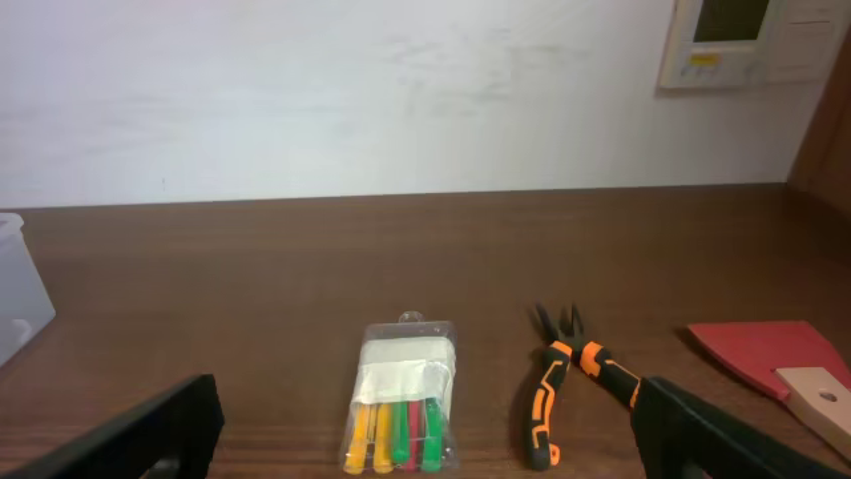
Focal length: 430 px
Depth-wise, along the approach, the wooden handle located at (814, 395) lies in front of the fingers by 0.14 meters.
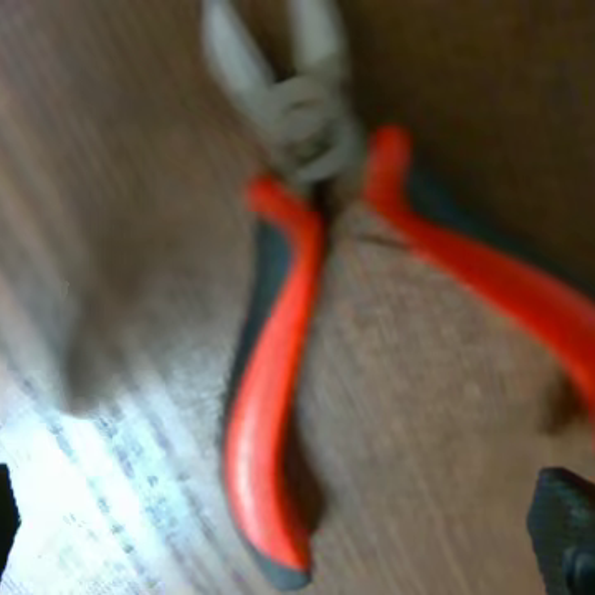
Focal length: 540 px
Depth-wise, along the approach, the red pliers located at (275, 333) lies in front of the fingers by 0.01 meters.
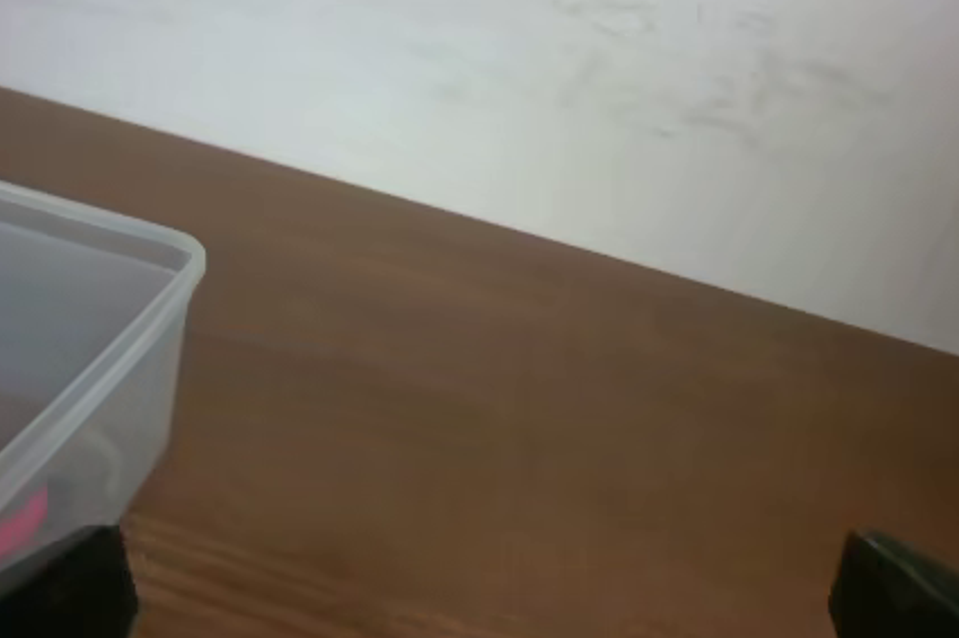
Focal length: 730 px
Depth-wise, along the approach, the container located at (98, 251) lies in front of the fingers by 0.19 meters.
